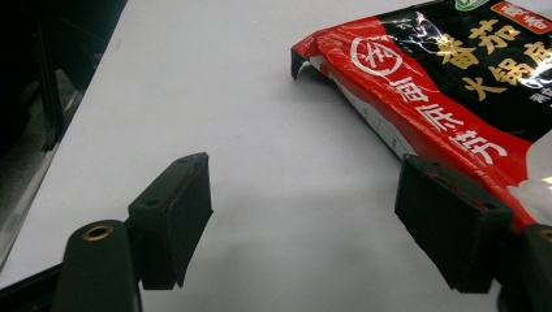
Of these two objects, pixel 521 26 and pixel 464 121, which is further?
pixel 521 26

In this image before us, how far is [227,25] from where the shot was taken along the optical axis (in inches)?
9.09

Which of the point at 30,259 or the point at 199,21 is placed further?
the point at 199,21

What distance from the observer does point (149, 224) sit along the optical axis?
0.216ft

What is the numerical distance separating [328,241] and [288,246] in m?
0.017

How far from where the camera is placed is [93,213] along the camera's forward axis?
0.423 feet

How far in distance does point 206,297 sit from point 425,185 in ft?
0.284

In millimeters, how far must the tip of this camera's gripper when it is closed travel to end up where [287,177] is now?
25

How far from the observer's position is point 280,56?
7.91 inches

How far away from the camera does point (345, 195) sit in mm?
132

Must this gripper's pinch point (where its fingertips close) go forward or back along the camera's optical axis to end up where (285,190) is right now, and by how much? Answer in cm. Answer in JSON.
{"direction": "forward", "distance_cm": 2.1}

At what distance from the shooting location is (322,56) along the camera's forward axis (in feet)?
0.483

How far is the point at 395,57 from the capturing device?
0.482 feet

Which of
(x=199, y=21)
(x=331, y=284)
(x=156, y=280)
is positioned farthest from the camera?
(x=199, y=21)

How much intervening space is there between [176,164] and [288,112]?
0.091 metres

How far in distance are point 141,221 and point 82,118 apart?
13.7 centimetres

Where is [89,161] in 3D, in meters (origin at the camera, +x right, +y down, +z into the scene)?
(-0.098, 0.003, 0.147)

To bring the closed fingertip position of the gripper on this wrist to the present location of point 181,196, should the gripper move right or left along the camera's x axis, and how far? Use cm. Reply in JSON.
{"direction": "left", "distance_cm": 3.5}

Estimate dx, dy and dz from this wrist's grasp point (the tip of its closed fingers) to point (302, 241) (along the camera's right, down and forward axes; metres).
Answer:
(0.002, 0.028, 0.005)

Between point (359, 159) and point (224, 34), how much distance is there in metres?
0.150

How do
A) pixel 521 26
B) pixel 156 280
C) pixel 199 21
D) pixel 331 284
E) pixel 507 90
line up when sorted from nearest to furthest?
pixel 156 280 < pixel 331 284 < pixel 507 90 < pixel 521 26 < pixel 199 21

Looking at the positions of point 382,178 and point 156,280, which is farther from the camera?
point 382,178

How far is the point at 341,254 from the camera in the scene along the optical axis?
0.115 meters

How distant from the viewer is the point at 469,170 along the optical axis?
10.3cm

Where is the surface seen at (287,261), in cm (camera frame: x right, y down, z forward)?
(0.4, 4.3, 11.4)

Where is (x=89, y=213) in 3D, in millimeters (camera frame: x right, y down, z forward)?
(-86, 26, 129)

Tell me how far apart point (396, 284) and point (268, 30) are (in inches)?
7.69
